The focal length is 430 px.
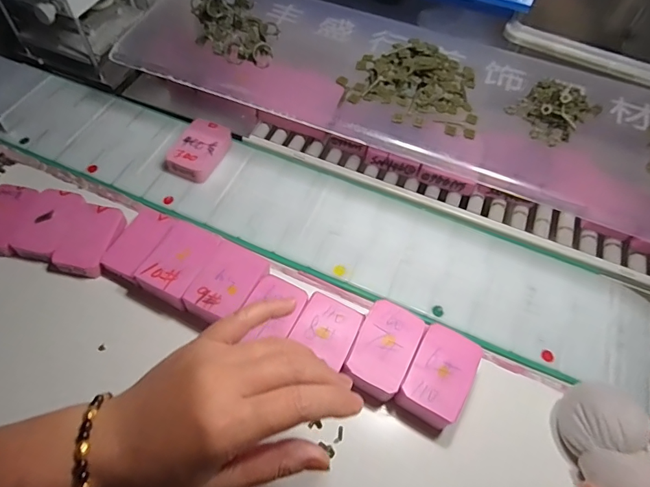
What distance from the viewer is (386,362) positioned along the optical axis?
1.136 ft

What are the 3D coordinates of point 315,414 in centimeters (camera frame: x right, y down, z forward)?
(-0.5, 8.8, 22.3)

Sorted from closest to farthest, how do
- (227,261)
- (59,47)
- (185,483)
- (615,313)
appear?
(185,483) → (227,261) → (615,313) → (59,47)

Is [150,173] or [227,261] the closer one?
[227,261]

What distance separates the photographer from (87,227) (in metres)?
0.396

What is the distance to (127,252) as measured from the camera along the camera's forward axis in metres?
0.386

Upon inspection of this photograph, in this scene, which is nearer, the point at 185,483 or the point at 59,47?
the point at 185,483

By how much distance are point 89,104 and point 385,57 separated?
0.349 meters

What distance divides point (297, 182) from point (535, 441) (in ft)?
1.025

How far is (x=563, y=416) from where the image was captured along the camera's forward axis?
1.147ft

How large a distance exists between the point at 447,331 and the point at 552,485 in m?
0.133

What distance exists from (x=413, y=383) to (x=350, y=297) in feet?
0.322

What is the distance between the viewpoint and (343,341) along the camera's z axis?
0.351 m

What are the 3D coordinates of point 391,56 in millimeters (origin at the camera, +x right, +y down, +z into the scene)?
(63, -180, 418)

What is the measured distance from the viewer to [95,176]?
445mm

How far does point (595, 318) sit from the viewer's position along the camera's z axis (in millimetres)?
410

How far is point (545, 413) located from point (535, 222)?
0.200 meters

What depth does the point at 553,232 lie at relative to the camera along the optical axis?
18.61 inches

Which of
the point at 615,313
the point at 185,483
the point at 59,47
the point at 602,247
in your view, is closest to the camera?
the point at 185,483

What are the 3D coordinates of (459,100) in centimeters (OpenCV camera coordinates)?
(11.9, -12.9, 39.8)

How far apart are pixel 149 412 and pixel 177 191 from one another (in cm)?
27.5

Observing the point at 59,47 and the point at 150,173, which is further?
the point at 59,47

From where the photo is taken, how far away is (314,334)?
35.2cm
